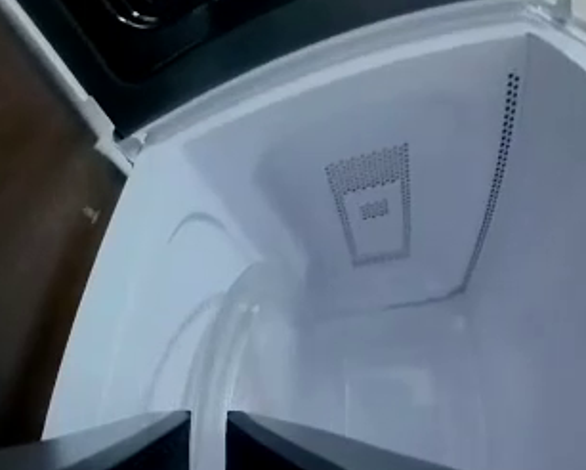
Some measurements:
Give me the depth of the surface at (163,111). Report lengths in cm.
It's roughly 13.4 centimeters from the lens.
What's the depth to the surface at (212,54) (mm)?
About 121 millimeters.
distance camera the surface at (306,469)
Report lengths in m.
The camera is 0.058 meters from the surface at (306,469).
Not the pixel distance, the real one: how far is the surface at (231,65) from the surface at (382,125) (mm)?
Around 79 millimeters, point to point.
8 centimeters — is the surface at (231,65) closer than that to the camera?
Nope
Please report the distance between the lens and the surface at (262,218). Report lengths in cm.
19.2 centimeters, roughly.
